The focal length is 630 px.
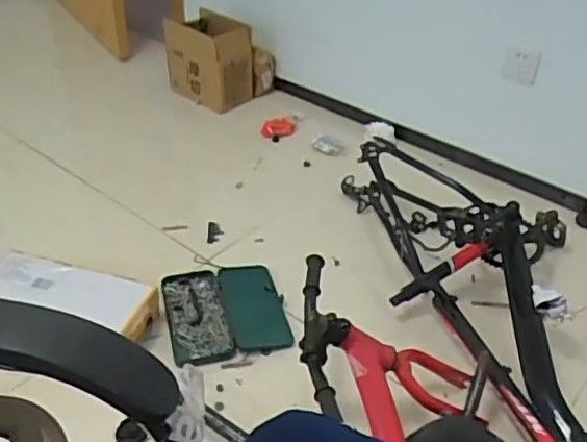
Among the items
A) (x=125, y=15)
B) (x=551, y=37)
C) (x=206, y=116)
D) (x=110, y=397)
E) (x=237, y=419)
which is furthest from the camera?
(x=125, y=15)

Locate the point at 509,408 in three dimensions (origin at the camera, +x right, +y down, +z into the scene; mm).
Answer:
(382, 330, 1112)

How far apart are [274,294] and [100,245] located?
0.515 meters

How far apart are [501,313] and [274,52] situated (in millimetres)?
1088

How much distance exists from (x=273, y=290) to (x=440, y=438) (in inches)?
19.93

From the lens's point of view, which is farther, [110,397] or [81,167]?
[81,167]

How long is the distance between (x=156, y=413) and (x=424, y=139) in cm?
148.2

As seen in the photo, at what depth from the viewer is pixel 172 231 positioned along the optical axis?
1.534 metres

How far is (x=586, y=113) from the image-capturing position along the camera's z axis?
145.1 cm

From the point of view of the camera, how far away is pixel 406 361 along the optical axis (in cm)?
107.8

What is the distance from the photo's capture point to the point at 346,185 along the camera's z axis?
1.669 m

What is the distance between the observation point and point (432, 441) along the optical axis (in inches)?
40.87

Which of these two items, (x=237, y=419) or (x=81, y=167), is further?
(x=81, y=167)

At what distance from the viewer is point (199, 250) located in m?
1.491

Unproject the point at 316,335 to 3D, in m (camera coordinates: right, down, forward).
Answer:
(0.038, 0.184, 1.016)

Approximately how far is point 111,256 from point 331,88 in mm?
855

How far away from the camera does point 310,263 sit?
3.908 ft

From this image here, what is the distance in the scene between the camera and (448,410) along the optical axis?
1049mm

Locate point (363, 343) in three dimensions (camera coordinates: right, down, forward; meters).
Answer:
(0.114, 0.198, 1.019)

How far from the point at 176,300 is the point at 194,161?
0.508m

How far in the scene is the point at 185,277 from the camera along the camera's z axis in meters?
1.369

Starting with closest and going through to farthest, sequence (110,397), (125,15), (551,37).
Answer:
(110,397) < (551,37) < (125,15)

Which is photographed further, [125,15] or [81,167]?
[125,15]
